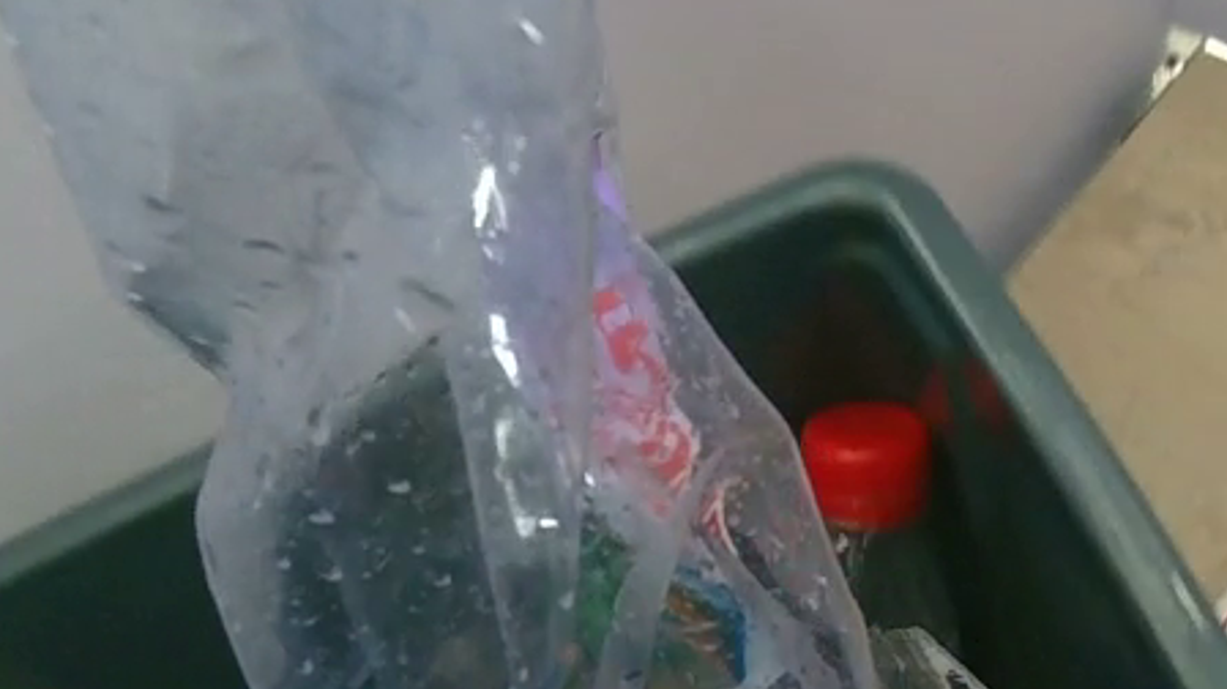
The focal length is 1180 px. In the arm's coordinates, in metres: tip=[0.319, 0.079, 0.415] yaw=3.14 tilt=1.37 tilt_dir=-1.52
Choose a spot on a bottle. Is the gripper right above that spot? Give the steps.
Bottle: pixel (536, 611)
Spot straight below the gripper: (691, 646)
Error right in the picture ≈ 0.007 m (as if seen from straight overhead; perspective puts the point's pixel left of the landing spot)
Error up in the picture ≈ -0.020 m (as if seen from straight overhead; perspective puts the point's pixel above the landing spot)
Picture right, in the arm's axes = (cos(yaw), sin(yaw)) = (cos(3.14), sin(3.14)) = (-1.000, 0.002)
Picture up, in the arm's axes = (-sin(yaw), cos(yaw)) = (-0.002, -1.000)
Move = error right × picture right + error up × picture up = 0.007 × (-1.000, 0.002) + (-0.020) × (-0.002, -1.000) = (-0.007, 0.020) m
New position = tip + move = (0.319, 0.079) + (-0.007, 0.020) = (0.312, 0.099) m
Length of the move = √((-0.007)² + 0.020²) = 0.021 m
Lined up (within 0.02 m)? 0.021 ≥ 0.02, so no
